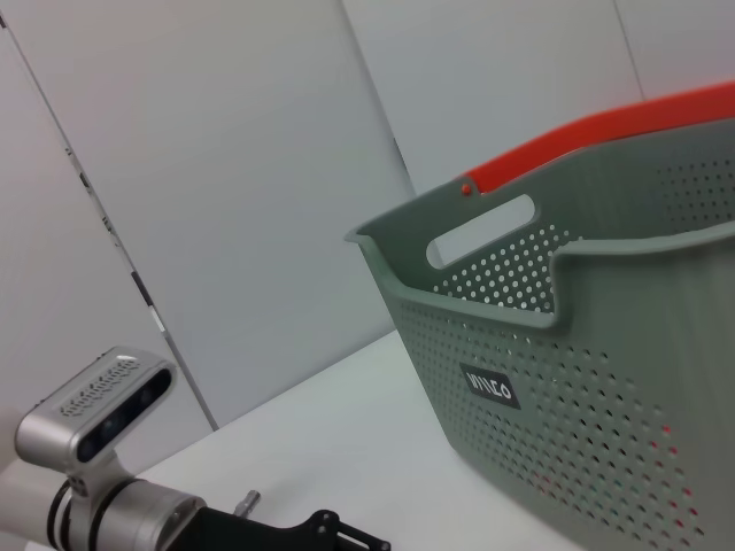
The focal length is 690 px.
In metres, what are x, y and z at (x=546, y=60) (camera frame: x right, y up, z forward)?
(0.160, 0.203, 0.654)

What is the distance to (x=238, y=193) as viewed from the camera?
85.9 centimetres

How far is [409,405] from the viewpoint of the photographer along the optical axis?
0.698 m

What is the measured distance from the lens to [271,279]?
2.906ft

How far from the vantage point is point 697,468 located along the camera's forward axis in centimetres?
28.3

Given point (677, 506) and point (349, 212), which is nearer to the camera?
point (677, 506)

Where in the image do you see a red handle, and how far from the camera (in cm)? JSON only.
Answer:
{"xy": [598, 131], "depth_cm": 59.8}

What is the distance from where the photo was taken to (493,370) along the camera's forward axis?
1.297 ft

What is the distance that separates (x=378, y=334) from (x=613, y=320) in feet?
2.223

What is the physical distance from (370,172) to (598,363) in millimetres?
651

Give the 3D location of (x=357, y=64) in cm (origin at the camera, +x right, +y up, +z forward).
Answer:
(-2.2, 27.5, 90.0)

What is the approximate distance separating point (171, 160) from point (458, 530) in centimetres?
55.5

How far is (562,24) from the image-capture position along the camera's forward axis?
24.41 inches

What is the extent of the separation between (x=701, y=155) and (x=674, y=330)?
0.321 meters

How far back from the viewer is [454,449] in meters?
0.583

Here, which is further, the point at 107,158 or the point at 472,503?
the point at 107,158

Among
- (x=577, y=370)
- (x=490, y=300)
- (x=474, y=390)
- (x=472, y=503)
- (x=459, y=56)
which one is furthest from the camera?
(x=459, y=56)

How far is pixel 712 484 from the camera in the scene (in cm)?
28.0
